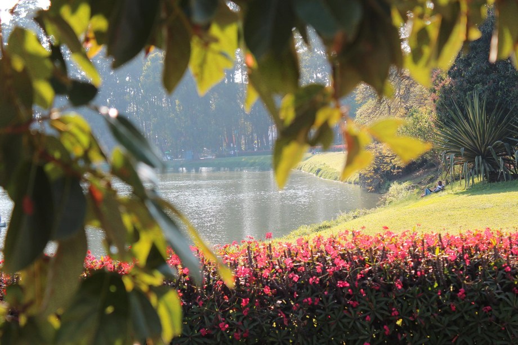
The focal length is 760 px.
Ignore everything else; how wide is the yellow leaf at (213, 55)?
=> 4.1 cm
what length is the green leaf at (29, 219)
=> 9.1 cm
